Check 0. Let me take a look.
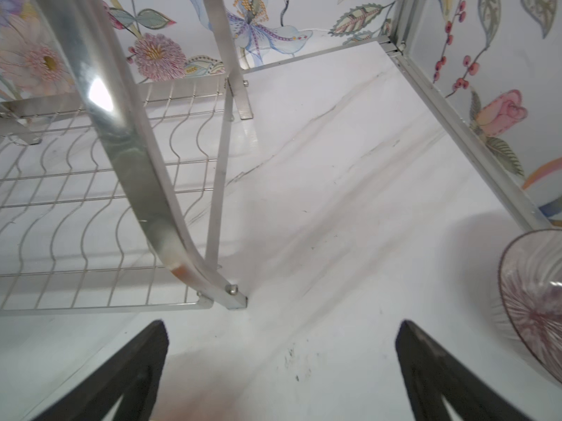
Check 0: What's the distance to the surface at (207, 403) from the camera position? Approx. 22 cm
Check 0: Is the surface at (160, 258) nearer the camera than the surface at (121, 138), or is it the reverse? The surface at (121, 138)
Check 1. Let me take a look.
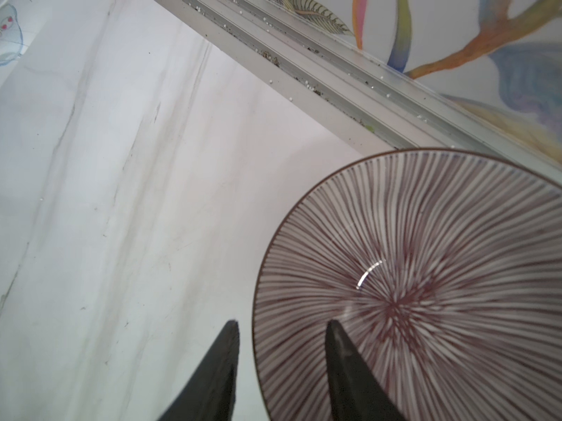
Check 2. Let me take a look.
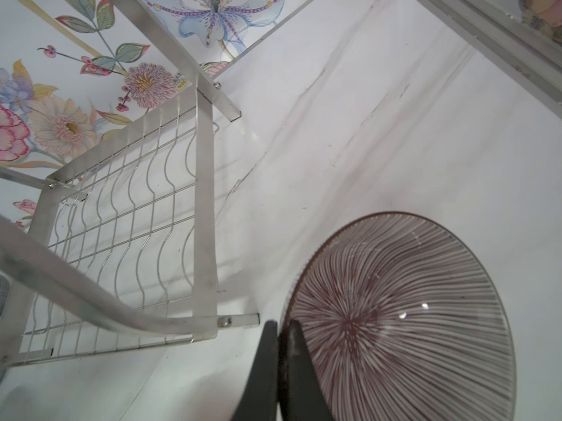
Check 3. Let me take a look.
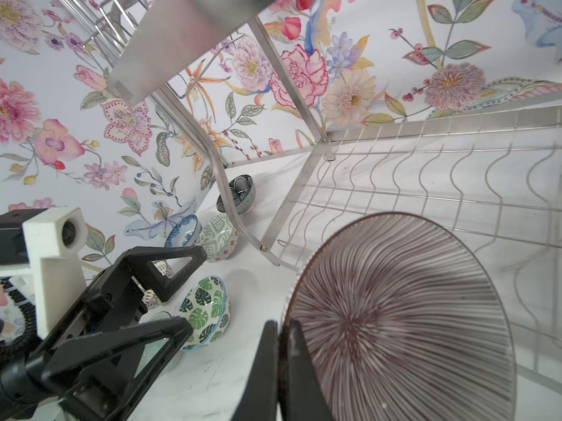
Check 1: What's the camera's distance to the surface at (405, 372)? Approx. 11 cm
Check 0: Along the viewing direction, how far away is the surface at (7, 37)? Approx. 36 cm
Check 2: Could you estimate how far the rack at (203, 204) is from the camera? Approx. 24 cm
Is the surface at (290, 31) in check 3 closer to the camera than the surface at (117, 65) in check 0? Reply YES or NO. NO
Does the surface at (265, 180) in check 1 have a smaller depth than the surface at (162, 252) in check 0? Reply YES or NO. NO
